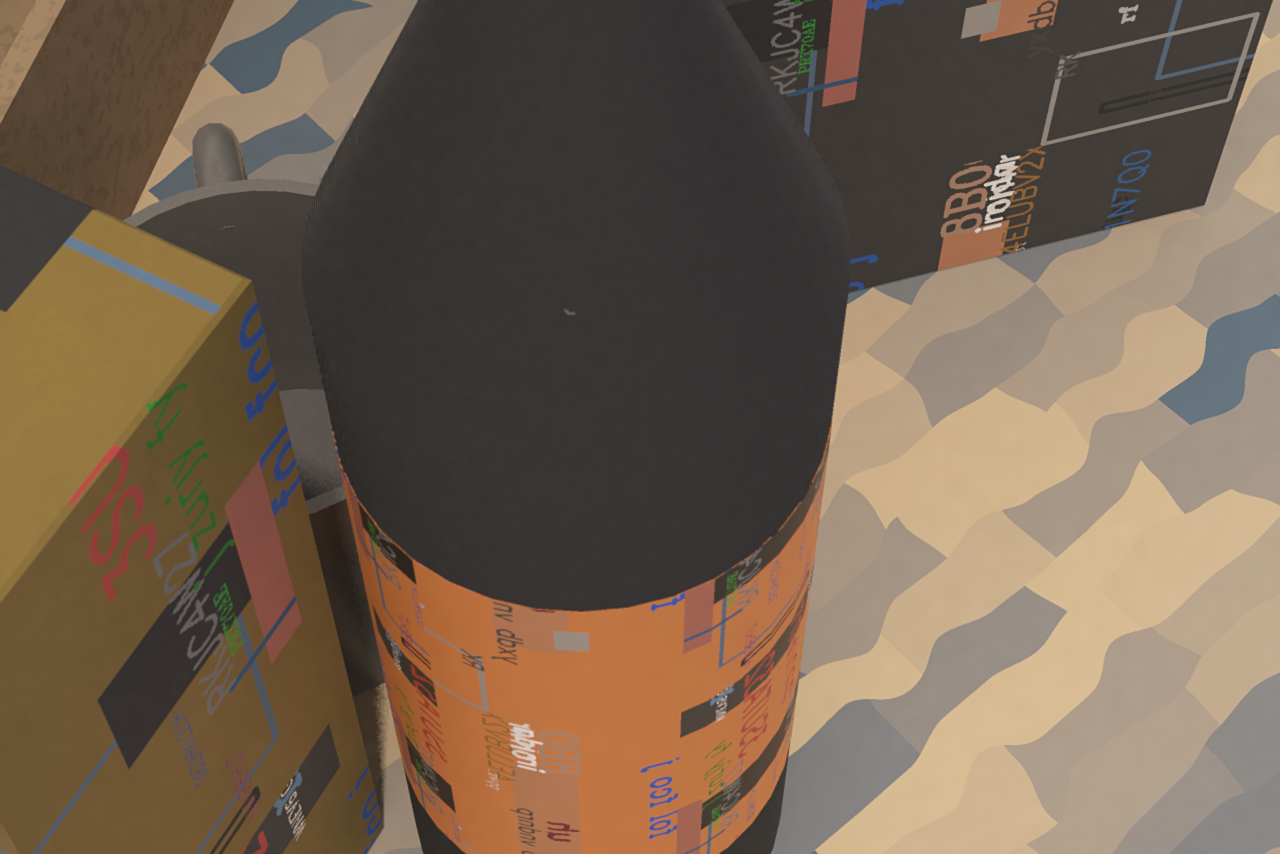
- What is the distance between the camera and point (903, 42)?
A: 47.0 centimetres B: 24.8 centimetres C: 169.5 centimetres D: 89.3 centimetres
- A
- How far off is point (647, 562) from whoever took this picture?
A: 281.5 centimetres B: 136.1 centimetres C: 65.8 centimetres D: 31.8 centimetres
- D
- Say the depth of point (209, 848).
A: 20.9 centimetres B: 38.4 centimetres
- B
